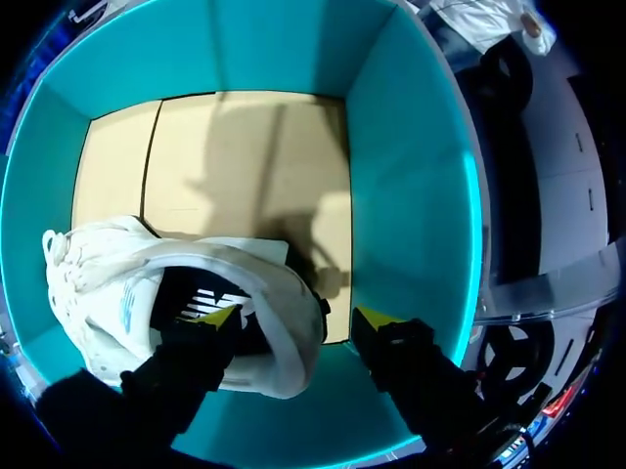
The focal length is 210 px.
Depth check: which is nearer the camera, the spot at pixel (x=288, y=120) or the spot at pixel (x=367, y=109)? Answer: the spot at pixel (x=367, y=109)
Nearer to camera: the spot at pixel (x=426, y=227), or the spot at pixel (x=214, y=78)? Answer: the spot at pixel (x=426, y=227)
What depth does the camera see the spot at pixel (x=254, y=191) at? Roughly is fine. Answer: roughly 18 centimetres
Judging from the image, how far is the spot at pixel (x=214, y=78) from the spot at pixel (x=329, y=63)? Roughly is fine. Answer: roughly 11 centimetres
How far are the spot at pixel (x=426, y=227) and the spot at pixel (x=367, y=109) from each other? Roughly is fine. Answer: roughly 12 centimetres
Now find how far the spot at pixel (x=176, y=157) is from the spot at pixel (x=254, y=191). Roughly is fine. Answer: roughly 9 centimetres
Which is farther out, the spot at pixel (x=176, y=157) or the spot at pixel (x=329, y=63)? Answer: the spot at pixel (x=176, y=157)
